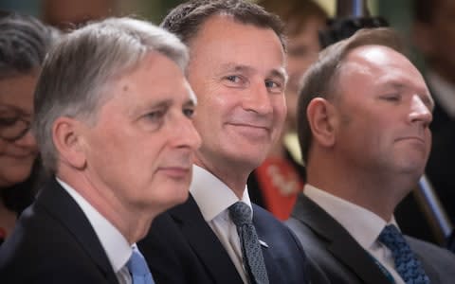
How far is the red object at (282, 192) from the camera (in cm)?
662.1
